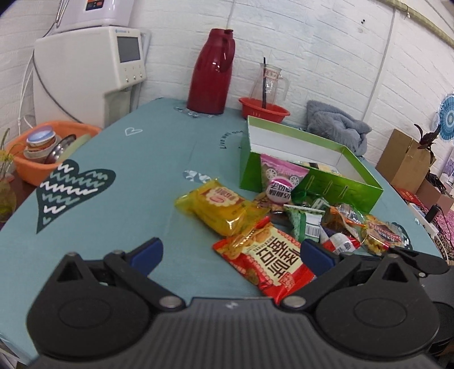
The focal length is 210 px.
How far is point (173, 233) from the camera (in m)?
0.240
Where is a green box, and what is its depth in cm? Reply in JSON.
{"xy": [357, 187], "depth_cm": 33.3}
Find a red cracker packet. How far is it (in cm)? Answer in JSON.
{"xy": [265, 255], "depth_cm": 21.4}
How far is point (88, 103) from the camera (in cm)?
53.7
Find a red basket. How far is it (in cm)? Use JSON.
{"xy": [273, 113], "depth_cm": 63.0}
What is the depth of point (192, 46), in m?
0.652
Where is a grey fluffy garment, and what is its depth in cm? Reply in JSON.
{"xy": [327, 121], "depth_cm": 64.2}
